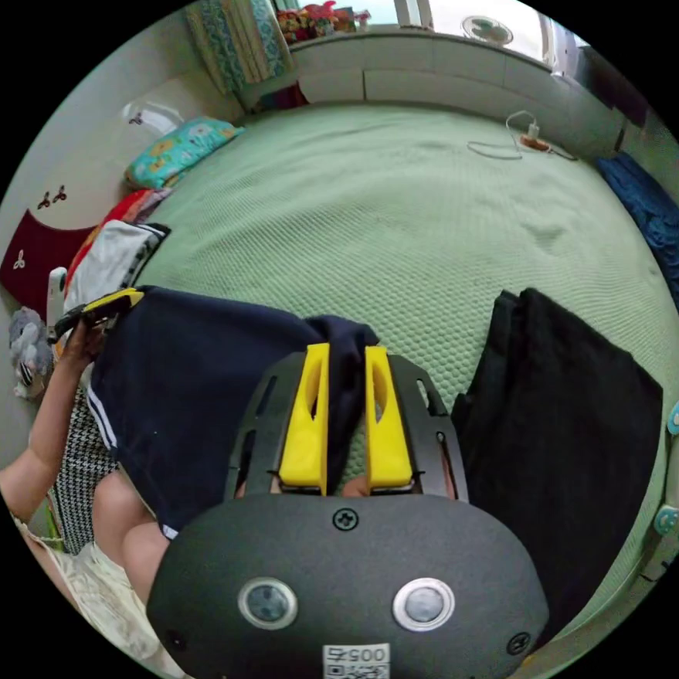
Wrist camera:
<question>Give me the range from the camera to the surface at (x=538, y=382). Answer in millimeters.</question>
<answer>approximately 99 mm</answer>
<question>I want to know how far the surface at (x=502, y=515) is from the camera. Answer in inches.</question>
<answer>approximately 3.1 in</answer>
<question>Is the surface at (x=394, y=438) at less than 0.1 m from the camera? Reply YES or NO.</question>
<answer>YES</answer>
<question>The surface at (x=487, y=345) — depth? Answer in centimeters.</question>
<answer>approximately 14.1 cm</answer>
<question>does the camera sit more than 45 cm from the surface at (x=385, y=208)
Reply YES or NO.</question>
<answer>NO</answer>
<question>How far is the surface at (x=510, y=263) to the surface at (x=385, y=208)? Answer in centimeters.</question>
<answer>approximately 17.4 cm</answer>
